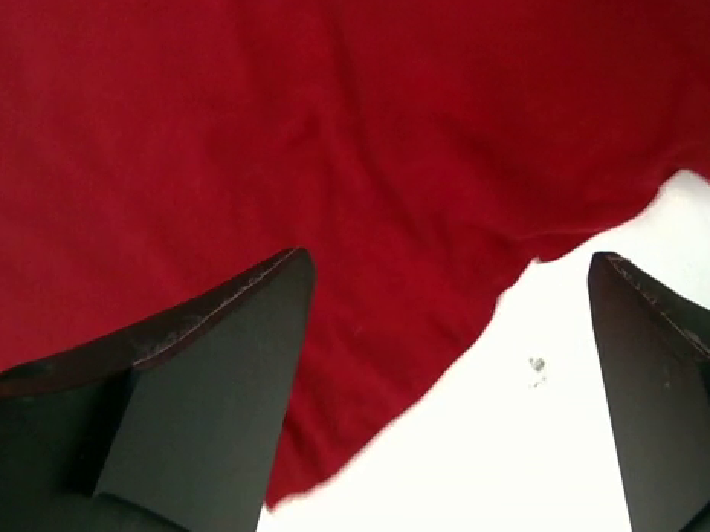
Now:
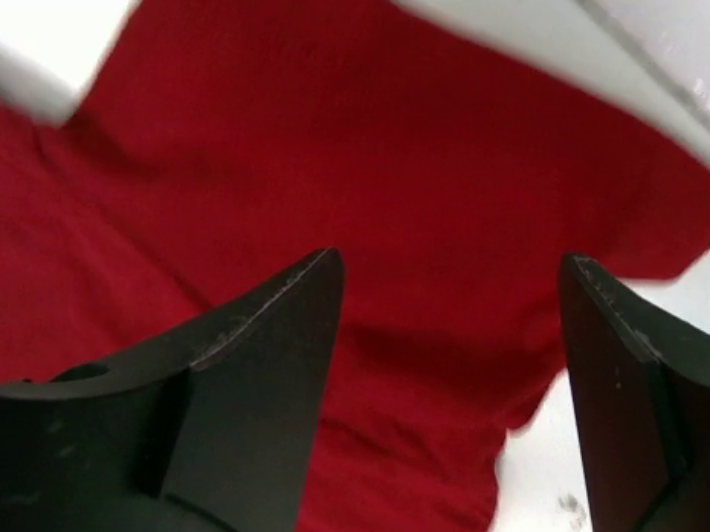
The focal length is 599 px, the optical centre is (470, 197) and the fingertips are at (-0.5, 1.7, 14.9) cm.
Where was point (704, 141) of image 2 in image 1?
out of view
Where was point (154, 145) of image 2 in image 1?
out of view
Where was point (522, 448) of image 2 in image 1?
[531, 289]
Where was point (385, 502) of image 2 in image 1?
[390, 289]
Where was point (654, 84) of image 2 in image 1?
out of view
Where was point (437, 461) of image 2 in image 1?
[455, 268]
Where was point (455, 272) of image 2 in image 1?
[557, 108]
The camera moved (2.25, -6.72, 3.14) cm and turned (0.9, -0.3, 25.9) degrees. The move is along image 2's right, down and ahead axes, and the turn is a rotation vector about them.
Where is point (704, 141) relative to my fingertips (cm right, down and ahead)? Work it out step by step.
In image 1: out of view, so can't triangulate
Depth by eye ~ 18.0 cm
Right of the camera = (x - centre x) * depth / focal length = (704 - 470) * 18.0 / 599 = 7.0 cm
Down from the camera = (y - centre y) * depth / focal length = (141 - 197) * 18.0 / 599 = -1.7 cm
Offset = (right, down, depth) - fingertips = (7.0, -1.7, 18.0) - (-0.5, 1.7, 14.9) = (7.5, -3.4, 3.1) cm
Between the fingers? no
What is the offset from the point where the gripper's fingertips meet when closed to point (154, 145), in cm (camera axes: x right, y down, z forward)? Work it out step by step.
In image 1: out of view, so can't triangulate
Depth by eye ~ 19.2 cm
Right of the camera = (x - centre x) * depth / focal length = (154 - 470) * 19.2 / 599 = -10.1 cm
Down from the camera = (y - centre y) * depth / focal length = (145 - 197) * 19.2 / 599 = -1.7 cm
Offset = (right, down, depth) - fingertips = (-10.1, -1.7, 19.2) - (-0.5, 1.7, 14.9) = (-9.6, -3.4, 4.3) cm
Between the fingers? no
